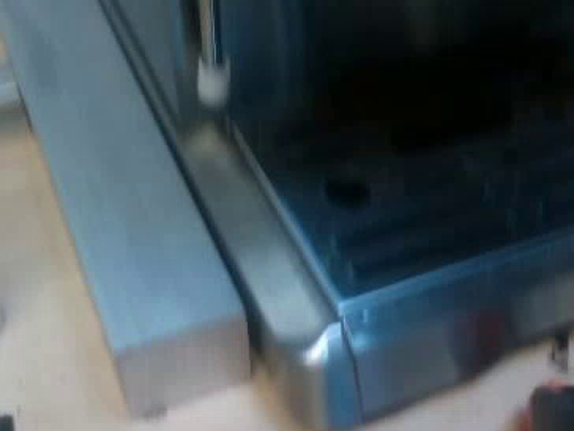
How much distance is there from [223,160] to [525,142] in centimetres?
12.4

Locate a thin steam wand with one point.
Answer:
(208,0)

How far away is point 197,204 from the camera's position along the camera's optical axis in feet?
1.28

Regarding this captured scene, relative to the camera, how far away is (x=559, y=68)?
0.43 metres

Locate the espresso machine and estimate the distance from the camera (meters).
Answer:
(464, 46), 0.436 meters

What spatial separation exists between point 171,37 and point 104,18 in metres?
0.11

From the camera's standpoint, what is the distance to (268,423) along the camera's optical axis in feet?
1.23

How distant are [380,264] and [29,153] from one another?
0.21m

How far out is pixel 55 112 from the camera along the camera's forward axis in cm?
42.6

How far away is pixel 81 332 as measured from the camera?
0.41 metres

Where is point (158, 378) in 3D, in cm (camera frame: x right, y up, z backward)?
(-4.8, -6.1, -35.7)

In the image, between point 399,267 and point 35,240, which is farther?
point 35,240

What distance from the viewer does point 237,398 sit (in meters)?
0.38

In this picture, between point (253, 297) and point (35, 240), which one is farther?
point (35, 240)

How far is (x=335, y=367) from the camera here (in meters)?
0.34

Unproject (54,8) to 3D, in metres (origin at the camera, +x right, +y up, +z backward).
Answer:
(-0.117, 0.104, -0.481)

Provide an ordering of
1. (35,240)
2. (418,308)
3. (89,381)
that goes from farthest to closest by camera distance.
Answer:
(35,240), (89,381), (418,308)

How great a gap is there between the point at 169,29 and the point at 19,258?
133mm

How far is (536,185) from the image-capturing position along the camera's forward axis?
382mm
